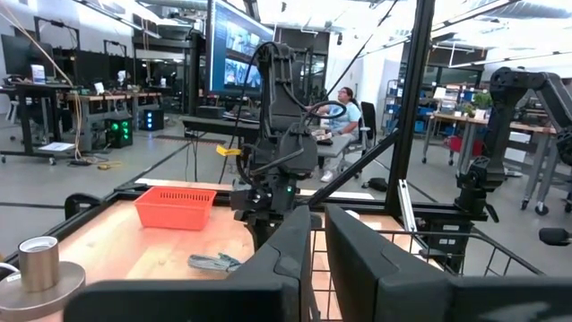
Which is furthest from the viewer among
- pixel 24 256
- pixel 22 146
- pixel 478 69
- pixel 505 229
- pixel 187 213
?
pixel 478 69

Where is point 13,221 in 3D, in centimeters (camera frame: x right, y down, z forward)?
(-212.8, 47.0, 226.3)

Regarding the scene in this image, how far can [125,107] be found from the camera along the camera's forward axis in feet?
15.165

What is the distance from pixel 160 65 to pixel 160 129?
114.0 cm

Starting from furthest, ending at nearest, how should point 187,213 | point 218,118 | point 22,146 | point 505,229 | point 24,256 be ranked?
point 22,146 > point 505,229 > point 218,118 > point 187,213 > point 24,256

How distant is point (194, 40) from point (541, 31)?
5514mm

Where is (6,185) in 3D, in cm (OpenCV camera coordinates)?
(-279.6, 24.3, 290.1)

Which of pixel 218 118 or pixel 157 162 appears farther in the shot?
pixel 157 162

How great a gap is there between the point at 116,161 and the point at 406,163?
4149mm

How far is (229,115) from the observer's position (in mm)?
1420

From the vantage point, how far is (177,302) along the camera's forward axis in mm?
35

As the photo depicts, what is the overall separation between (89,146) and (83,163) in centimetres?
31.3

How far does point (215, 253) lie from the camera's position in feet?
1.764

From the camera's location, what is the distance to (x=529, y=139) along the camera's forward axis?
12.494 feet

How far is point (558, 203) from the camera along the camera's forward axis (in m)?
3.603

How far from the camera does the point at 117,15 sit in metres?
4.630

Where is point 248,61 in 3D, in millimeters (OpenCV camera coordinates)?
(-196, -524, 1535)

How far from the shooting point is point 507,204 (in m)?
3.405

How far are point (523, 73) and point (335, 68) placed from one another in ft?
14.523

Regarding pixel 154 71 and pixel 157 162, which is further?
pixel 154 71

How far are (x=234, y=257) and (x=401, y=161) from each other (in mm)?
485

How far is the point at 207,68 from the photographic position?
50.63 inches

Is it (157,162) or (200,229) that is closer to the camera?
(200,229)
